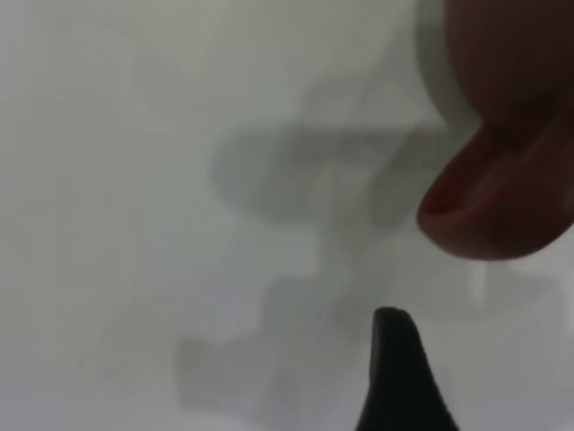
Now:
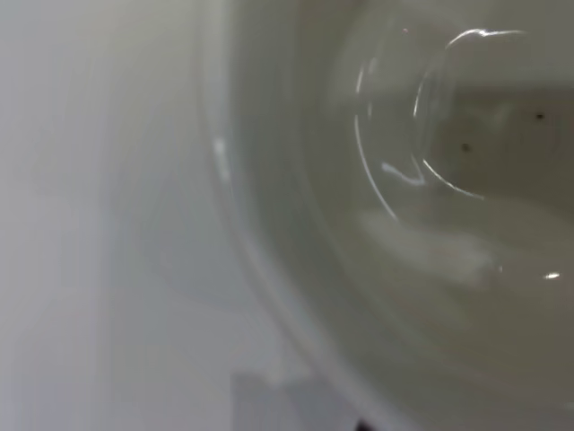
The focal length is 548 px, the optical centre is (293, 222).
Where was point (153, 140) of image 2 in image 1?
out of view
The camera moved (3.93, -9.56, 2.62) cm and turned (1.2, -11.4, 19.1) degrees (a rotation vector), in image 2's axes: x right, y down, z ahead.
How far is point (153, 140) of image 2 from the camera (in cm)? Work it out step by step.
Match in image 1: out of view, so can't triangulate
Depth by eye: about 16.4 cm
